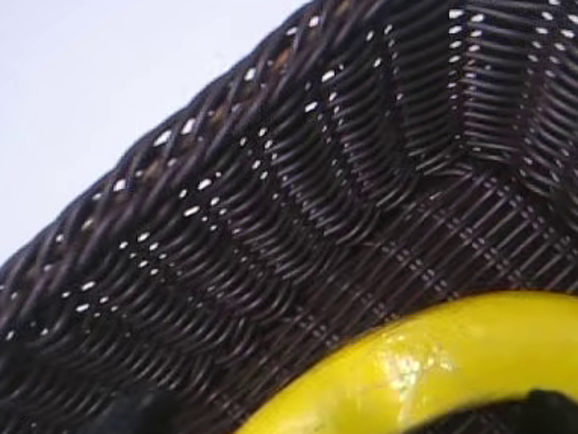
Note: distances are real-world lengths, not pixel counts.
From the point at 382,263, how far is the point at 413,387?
0.219ft

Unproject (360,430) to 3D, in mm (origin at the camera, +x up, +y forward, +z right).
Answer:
(-65, 221, 22)

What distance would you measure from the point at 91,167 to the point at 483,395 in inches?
7.74

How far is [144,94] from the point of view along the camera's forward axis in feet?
1.097

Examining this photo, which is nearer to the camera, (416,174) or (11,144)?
(416,174)

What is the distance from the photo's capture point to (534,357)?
0.713ft

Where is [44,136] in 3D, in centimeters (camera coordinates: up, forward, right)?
(3.5, 33.9, -10.8)

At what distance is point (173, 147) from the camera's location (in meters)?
0.209

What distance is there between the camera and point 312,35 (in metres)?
0.209

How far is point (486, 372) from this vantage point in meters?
0.218

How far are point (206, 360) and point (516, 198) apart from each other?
12.9 centimetres

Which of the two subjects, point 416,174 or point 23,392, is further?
point 416,174

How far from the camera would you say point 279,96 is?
0.208m

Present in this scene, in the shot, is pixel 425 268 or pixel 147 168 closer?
pixel 147 168

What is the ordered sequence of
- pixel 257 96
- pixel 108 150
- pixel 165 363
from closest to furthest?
1. pixel 257 96
2. pixel 165 363
3. pixel 108 150

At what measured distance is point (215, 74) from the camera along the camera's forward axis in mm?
332

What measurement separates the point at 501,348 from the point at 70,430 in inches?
5.74

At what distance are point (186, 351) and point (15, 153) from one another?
13.5 cm

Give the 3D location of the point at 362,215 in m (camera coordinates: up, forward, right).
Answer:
(0.001, 0.274, 0.027)

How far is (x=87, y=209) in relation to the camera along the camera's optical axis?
0.213 metres

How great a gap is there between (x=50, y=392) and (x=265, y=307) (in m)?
0.078

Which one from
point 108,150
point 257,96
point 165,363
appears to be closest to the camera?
point 257,96

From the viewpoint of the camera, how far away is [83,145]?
0.333 m
